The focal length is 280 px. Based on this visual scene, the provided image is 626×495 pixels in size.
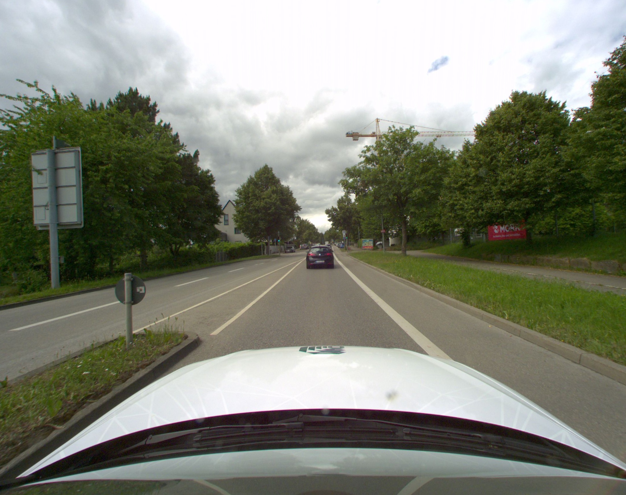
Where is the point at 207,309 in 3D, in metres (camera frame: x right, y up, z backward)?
(-2.49, -1.44, -6.61)

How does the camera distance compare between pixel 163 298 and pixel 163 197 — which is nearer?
pixel 163 298

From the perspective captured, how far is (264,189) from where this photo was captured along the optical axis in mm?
38965

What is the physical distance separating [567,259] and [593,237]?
2869 mm

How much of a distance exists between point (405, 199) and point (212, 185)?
1989 cm

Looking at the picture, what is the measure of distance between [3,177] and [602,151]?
26808mm

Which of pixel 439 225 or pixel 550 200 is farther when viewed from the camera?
pixel 439 225

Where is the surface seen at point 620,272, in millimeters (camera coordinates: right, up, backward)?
(12954, -1040, -11387)

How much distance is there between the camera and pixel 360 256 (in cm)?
2534

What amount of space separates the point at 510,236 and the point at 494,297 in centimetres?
2089

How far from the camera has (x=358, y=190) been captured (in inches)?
1006

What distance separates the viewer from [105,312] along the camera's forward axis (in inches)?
277

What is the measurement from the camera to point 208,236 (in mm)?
29327

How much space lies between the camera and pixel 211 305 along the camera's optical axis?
705 centimetres

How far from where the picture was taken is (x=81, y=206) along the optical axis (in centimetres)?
1226

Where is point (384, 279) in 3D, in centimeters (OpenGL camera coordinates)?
(296, -130, -1140)

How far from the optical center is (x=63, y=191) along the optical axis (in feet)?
39.9

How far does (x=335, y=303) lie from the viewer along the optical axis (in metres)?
6.99

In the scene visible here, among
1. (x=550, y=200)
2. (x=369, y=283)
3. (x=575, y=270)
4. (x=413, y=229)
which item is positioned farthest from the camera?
(x=413, y=229)

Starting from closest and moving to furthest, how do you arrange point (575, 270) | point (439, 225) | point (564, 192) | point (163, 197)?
point (575, 270)
point (564, 192)
point (163, 197)
point (439, 225)

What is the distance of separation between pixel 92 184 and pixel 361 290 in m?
14.8

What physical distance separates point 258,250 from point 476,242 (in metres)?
35.1

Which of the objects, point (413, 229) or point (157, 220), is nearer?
point (157, 220)
